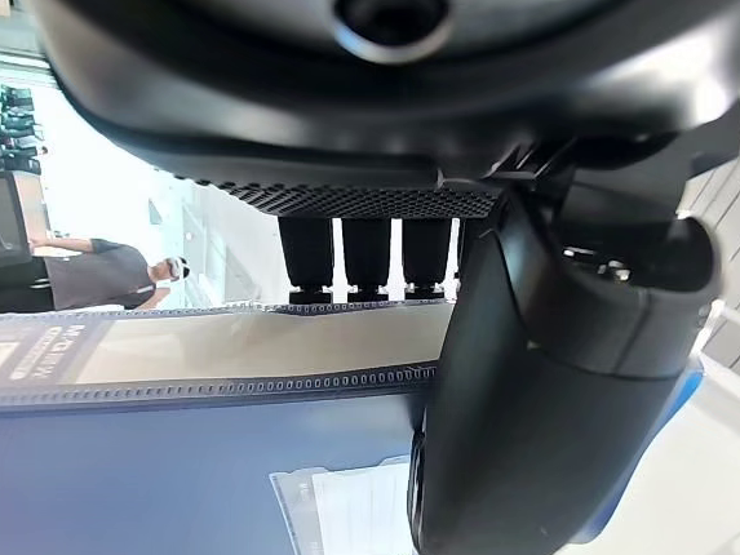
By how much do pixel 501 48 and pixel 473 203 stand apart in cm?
4.8

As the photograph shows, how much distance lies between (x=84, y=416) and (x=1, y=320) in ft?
0.167

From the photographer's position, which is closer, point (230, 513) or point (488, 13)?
point (488, 13)

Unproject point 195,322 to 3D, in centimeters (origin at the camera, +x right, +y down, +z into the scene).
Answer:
(-5.0, 1.3, 12.0)

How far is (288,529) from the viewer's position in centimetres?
12.4

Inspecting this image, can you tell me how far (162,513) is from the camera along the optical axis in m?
0.121

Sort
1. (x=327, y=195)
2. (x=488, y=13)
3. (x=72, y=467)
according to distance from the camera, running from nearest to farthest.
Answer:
(x=488, y=13) < (x=327, y=195) < (x=72, y=467)

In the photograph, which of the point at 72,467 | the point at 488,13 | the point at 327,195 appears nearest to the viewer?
the point at 488,13

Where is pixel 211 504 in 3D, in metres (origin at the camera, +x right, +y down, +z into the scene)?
(-0.046, 0.066, 0.117)

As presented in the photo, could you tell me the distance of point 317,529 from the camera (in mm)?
124

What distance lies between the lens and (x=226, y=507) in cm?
11.8

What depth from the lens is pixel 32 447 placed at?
4.19 inches

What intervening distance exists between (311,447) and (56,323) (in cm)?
8.4

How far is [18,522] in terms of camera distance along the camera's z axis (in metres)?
0.126

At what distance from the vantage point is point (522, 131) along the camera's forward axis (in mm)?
49

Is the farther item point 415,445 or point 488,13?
point 415,445

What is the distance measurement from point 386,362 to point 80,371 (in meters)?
0.077

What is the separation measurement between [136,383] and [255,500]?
0.155 ft

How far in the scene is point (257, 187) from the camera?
73 mm

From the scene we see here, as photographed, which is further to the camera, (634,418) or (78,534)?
(78,534)

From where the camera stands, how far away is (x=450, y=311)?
0.111 metres

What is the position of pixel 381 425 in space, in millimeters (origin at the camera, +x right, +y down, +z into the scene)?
(3, 36, 95)

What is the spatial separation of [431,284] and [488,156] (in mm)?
83
